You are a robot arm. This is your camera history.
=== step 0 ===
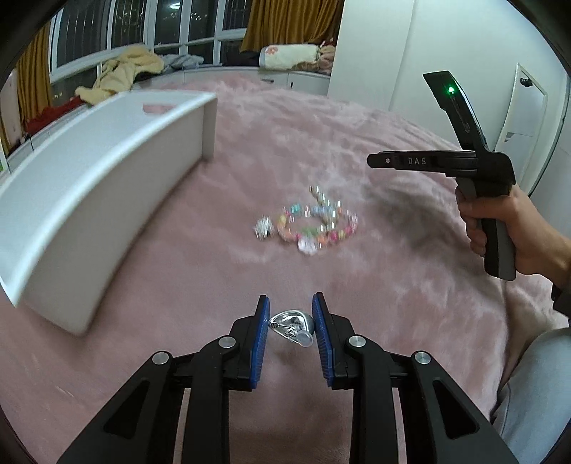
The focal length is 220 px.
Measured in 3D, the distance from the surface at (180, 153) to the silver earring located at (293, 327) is 22.5 cm.
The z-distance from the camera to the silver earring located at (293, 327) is 10.8 cm.
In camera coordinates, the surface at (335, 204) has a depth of 24.9 cm.
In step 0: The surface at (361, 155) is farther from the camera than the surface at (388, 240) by 13.4 cm.
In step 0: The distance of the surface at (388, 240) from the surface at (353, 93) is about 124.0 cm.
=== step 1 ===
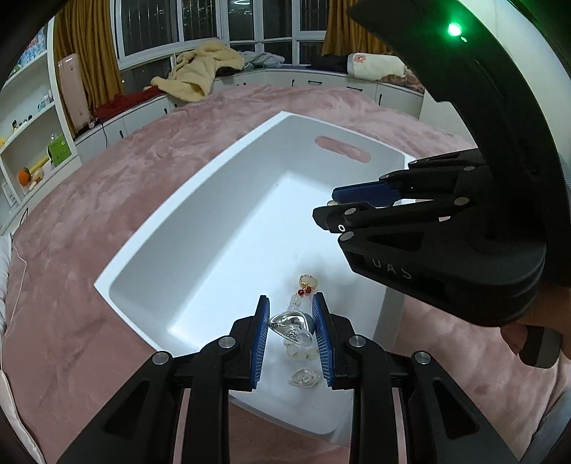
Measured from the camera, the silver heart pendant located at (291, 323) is 10.7 cm away.
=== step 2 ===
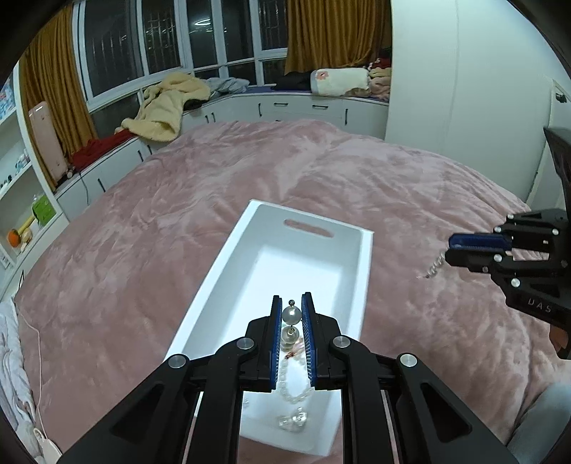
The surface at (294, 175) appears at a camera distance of 55.3 cm.
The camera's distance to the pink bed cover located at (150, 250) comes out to 40.8 cm.
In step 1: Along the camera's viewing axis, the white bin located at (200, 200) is 17.1 cm out.
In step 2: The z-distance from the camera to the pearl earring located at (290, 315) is 12.0 cm.
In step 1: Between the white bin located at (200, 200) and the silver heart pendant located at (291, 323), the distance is 12.6 cm.
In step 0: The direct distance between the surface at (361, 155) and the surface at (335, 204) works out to 17.1 cm.
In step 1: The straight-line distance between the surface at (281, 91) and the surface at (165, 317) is 89.8 cm.
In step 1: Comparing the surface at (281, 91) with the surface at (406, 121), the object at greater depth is the surface at (281, 91).
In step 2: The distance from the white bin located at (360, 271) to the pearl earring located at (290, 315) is 16.5 cm.
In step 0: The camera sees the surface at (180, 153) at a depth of 21.7 cm.
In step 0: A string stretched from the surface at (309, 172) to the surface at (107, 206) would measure 24.3 cm.
